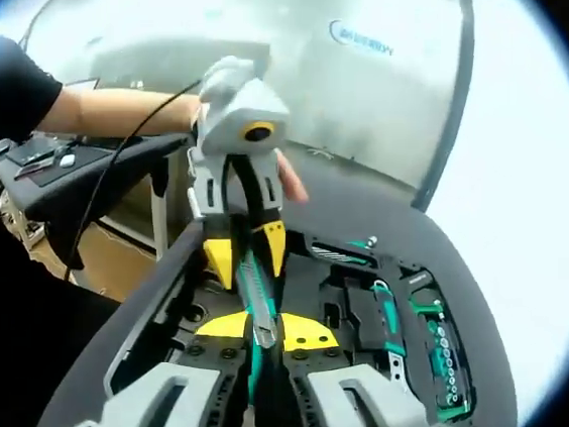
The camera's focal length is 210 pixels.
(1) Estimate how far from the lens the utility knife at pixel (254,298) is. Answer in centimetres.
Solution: Close to 17 centimetres.
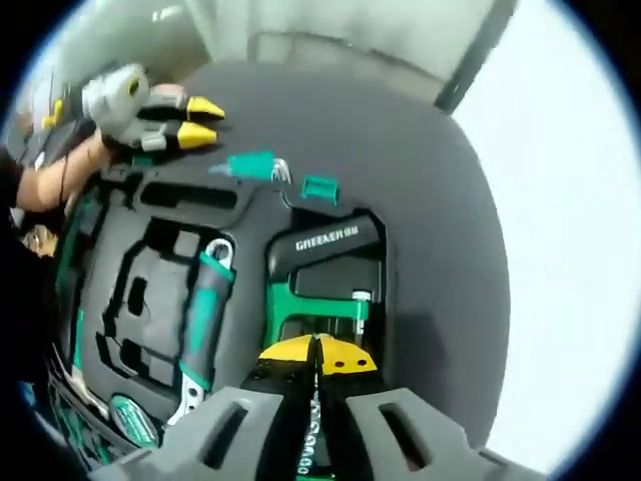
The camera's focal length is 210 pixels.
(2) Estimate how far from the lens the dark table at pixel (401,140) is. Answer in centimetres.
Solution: Close to 30 centimetres.
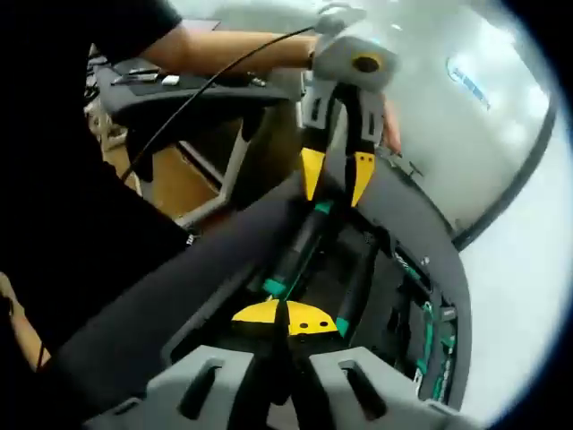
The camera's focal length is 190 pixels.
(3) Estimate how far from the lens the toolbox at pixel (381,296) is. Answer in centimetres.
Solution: Close to 17 centimetres.
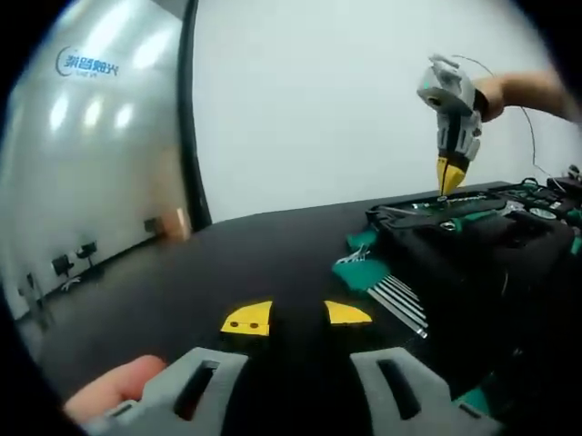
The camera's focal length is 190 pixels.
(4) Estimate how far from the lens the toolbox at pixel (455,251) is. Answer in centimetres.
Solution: Close to 11 centimetres.
